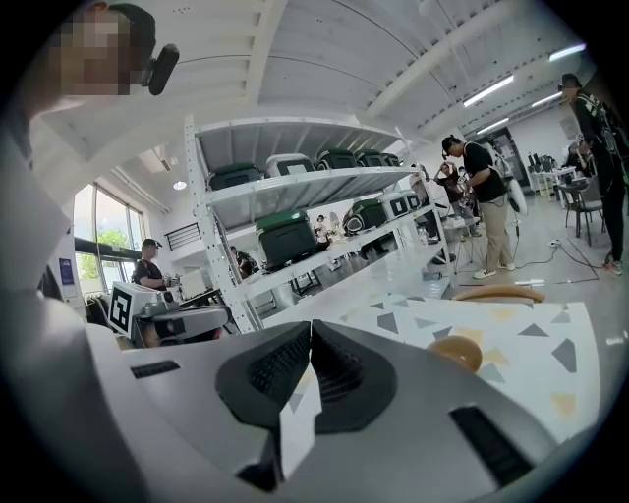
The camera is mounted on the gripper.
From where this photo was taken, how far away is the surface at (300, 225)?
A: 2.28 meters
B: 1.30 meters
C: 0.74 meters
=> C
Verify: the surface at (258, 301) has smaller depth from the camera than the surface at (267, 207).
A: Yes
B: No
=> B
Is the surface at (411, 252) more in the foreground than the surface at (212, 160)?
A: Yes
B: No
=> B
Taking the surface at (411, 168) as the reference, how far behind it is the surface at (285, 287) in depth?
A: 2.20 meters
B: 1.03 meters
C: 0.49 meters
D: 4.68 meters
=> A
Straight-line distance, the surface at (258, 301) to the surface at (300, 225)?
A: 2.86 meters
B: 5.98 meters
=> A
